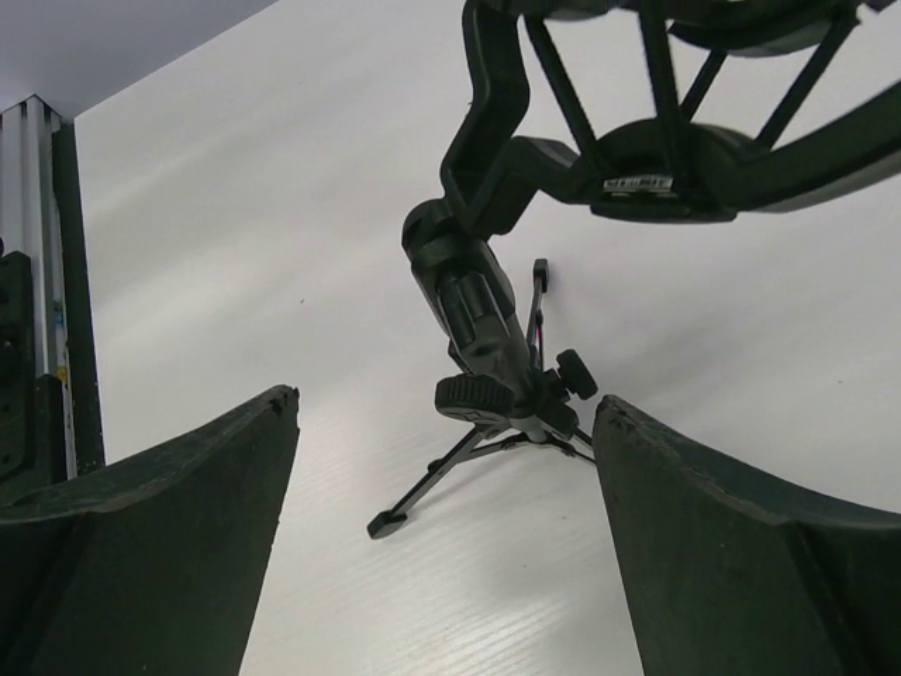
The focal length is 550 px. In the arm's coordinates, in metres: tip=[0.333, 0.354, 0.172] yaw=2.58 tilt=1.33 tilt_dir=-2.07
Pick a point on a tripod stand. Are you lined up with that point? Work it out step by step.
Tripod stand: pixel (470, 397)
Where the gripper would land, going straight down: (442, 403)
Error right in the picture ≈ 0.009 m
Error up in the picture ≈ 0.000 m
Picture right, in the arm's axes = (cos(yaw), sin(yaw)) = (cos(2.58), sin(2.58)) = (-0.846, 0.533)
Picture up, in the arm's axes = (-sin(yaw), cos(yaw)) = (-0.533, -0.846)
Move = error right * picture right + error up * picture up = 0.009 * (-0.846, 0.533) + 0.000 * (-0.533, -0.846) = (-0.008, 0.005) m
New position = tip + move = (0.333, 0.354) + (-0.008, 0.005) = (0.325, 0.359) m
Length of the move = sqrt((-0.008)^2 + 0.005^2) = 0.009 m
Lined up (within 0.02 m)? 0.009 < 0.02, so yes
